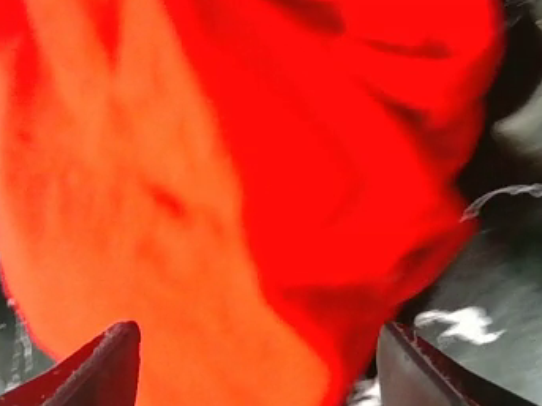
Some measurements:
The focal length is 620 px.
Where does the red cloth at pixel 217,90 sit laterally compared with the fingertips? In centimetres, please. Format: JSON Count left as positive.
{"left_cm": 1.0}

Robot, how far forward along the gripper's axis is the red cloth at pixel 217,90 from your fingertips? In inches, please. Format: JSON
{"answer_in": 2.3}

